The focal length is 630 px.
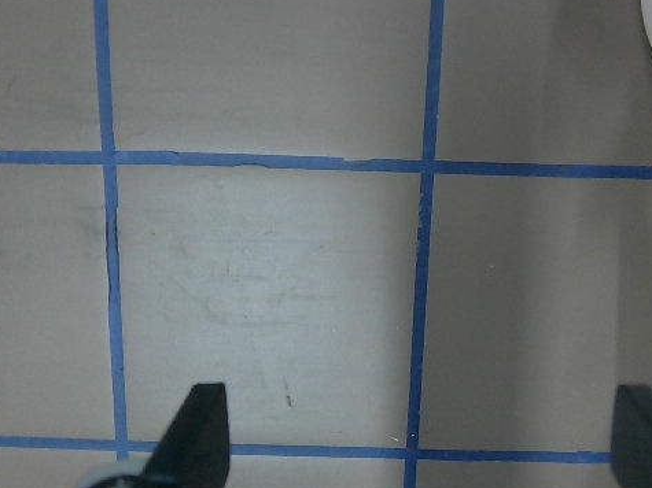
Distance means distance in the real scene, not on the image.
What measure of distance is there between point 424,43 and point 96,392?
36.3cm

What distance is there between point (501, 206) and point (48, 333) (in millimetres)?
358

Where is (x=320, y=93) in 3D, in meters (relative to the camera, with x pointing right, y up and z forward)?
(-0.004, 0.107, 0.452)

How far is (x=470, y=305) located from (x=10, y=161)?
1.168ft

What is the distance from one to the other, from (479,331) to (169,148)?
0.885 ft

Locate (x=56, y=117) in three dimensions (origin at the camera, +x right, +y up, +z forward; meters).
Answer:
(-0.191, 0.091, 0.467)

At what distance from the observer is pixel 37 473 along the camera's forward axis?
52.2 cm

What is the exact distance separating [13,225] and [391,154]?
0.285 metres

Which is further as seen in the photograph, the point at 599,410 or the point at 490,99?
the point at 599,410

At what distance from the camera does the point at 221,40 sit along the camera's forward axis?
1.472ft

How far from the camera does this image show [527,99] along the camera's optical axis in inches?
17.62

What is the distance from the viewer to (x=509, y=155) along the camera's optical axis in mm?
456

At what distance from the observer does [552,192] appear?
1.534 feet

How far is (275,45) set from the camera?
1.466 ft

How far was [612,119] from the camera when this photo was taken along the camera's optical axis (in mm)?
456

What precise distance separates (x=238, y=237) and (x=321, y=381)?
0.426ft

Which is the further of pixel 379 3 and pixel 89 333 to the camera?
pixel 89 333

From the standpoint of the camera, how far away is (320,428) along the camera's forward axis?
50.3cm

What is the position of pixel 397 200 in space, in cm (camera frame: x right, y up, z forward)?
(5.3, 3.2, 46.8)

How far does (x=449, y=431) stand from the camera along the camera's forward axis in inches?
19.62

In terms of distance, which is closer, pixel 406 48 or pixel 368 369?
pixel 406 48
